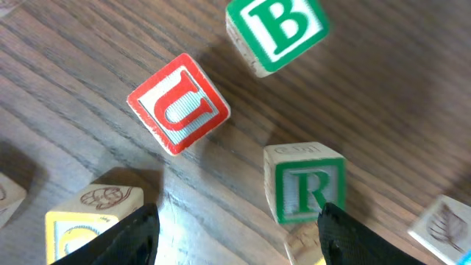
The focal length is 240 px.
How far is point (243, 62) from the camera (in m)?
0.119
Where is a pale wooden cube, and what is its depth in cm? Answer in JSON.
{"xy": [104, 203], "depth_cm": 10.8}
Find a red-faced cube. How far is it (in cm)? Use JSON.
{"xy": [177, 102], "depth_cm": 9.2}
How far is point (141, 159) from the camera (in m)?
0.126
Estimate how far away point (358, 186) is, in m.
0.132
